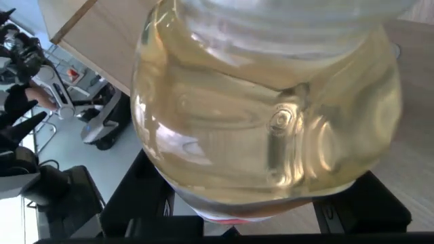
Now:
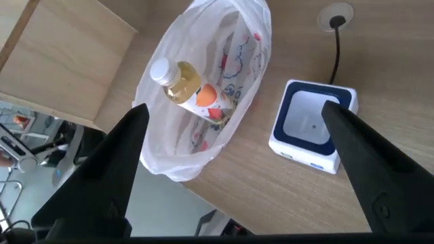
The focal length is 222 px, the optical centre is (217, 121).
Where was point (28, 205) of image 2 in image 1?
[58, 148]
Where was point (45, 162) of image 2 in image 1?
[80, 115]
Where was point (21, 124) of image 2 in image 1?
[71, 77]
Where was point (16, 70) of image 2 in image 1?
[84, 28]
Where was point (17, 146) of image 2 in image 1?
[63, 94]
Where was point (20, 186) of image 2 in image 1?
[54, 129]
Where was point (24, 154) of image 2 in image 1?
[66, 103]
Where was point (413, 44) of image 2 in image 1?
out of view
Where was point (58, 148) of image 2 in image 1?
[94, 106]
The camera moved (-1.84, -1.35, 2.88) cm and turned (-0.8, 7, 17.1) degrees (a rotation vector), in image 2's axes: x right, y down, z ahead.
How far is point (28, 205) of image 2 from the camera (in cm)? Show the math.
In image 1: (58, 148)
Lens distortion: small
Corrected for the turn = (58, 148) rotated by (0.8, -7, -17.1) degrees = (31, 202)
Disparity in x = 31 - 28 = 3 px, too small to triangulate
Estimated depth ~ 200.1 cm
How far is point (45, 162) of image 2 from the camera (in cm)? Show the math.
In image 1: (80, 115)
Lens distortion: small
Corrected for the turn = (80, 115) rotated by (0.8, -7, -17.1) degrees = (44, 160)
Disparity in y = 160 - 162 = -2 px, too small to triangulate
Estimated depth ~ 166.6 cm
